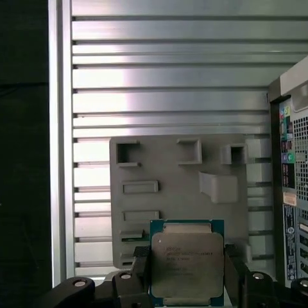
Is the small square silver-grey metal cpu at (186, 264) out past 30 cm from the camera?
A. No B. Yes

A

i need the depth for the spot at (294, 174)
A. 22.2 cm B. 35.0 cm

B

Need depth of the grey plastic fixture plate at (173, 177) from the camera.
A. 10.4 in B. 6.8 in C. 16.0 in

C

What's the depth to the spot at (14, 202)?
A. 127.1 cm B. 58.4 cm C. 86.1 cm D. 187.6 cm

A

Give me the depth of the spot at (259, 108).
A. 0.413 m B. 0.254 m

A

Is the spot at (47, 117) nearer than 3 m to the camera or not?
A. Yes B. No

A

